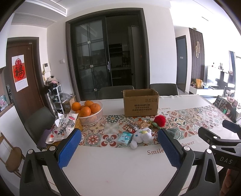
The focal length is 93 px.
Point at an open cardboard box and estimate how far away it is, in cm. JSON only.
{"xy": [141, 104], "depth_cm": 58.4}
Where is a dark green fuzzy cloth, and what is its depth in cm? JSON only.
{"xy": [171, 131], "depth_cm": 40.5}
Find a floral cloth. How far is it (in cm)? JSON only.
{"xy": [64, 128], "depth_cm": 33.9}
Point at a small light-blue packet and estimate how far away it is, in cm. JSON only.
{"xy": [124, 137], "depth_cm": 43.6}
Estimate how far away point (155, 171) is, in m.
0.272
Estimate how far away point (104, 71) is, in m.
1.727
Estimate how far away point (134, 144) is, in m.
0.392
